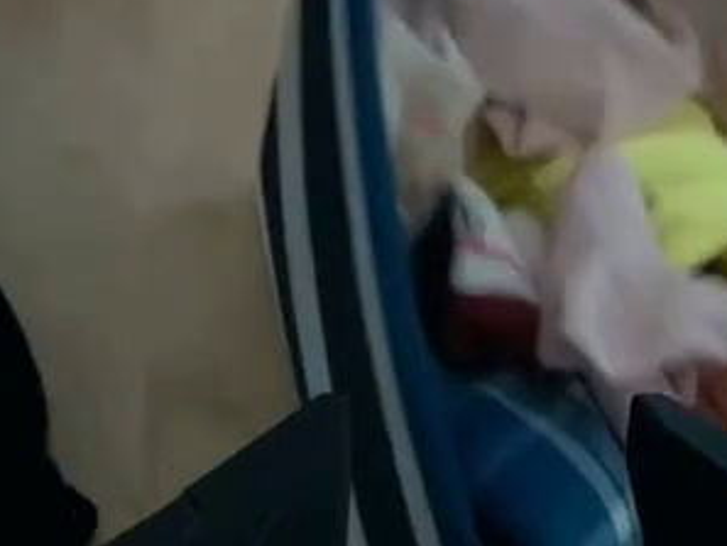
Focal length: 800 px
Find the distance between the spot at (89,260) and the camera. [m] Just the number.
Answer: 0.358
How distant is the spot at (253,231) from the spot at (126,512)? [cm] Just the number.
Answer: 14.8
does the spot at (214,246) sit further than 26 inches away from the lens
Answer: nope
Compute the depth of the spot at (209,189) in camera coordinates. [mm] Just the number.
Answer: 402
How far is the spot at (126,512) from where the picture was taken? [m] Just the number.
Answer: 0.321
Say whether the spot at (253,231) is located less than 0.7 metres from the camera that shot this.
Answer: yep
